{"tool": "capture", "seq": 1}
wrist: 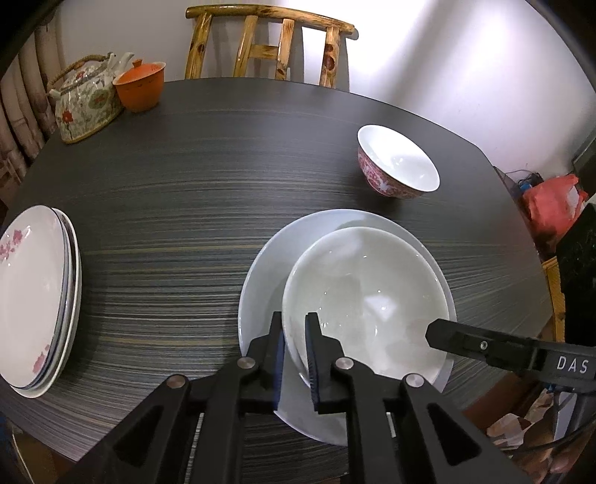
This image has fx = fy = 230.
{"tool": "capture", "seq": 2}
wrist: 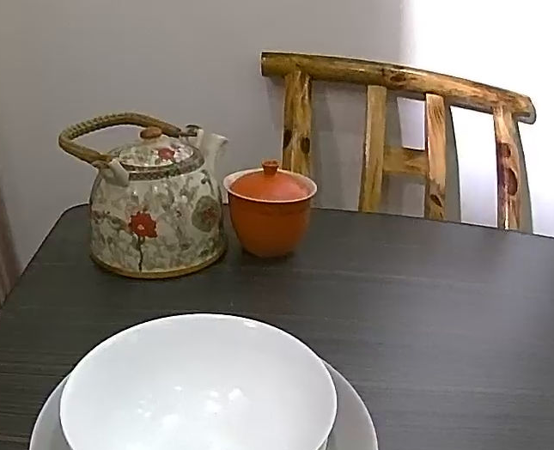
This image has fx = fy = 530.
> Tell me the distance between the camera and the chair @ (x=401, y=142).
Around 80.0 cm
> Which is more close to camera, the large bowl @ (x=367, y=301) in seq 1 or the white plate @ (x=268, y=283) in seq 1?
The white plate
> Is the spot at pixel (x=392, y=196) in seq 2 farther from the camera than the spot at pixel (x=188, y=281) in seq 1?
Yes
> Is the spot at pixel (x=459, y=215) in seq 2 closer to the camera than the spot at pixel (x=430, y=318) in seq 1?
No
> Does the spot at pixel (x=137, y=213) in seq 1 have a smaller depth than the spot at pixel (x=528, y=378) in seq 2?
Yes
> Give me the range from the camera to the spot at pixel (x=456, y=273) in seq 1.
Around 23.5 cm
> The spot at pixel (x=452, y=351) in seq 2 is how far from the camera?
Around 41.4 cm
